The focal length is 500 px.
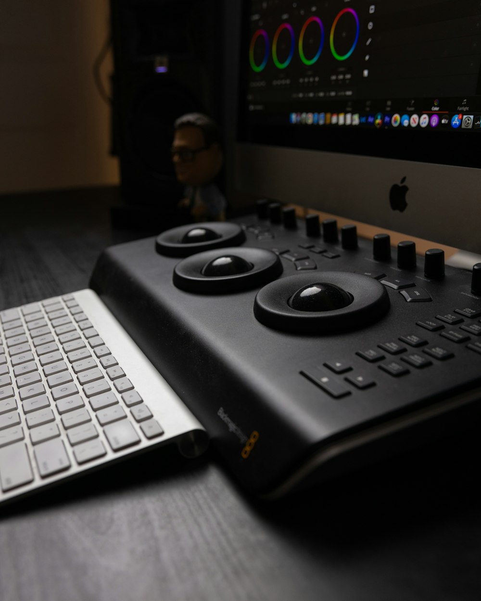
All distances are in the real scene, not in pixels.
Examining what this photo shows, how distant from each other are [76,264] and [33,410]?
0.49 metres

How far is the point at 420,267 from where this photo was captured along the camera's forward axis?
456 mm

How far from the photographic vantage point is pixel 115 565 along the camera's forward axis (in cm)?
24

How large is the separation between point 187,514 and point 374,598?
105 millimetres

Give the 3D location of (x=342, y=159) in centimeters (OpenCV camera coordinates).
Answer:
(12, -16, 57)

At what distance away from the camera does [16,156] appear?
5.47 ft

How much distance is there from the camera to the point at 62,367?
0.40 metres

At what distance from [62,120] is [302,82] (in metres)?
1.31

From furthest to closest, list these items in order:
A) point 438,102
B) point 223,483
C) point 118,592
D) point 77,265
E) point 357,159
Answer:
point 77,265 > point 357,159 > point 438,102 > point 223,483 > point 118,592

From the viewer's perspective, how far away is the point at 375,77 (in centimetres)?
51

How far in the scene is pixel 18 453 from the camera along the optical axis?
30cm

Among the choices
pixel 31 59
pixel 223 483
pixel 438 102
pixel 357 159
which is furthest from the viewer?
pixel 31 59

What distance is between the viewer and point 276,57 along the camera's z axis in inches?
26.3

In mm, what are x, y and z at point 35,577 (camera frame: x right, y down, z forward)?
(-98, 132, 239)

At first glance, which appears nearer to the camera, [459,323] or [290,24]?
[459,323]

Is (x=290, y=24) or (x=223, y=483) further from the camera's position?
(x=290, y=24)

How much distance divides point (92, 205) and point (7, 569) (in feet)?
3.81

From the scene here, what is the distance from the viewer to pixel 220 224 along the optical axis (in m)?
0.62

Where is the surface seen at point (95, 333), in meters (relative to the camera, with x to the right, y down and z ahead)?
(-0.13, 0.03, 0.46)

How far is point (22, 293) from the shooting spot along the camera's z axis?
0.67 m

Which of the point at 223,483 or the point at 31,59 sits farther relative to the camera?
the point at 31,59

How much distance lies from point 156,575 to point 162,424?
9 centimetres

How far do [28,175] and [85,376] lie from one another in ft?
5.05
